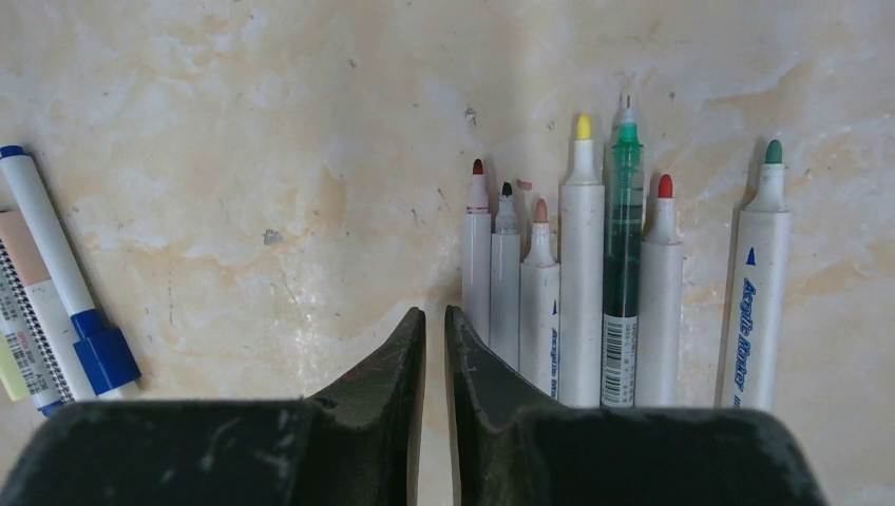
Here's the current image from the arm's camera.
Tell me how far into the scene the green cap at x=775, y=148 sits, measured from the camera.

12.6 centimetres

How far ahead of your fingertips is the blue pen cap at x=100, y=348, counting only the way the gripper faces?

0.8 centimetres

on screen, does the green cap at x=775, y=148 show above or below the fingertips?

Above

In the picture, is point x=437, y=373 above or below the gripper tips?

Below

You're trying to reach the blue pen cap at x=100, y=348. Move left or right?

Left

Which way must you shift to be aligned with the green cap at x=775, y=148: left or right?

Right

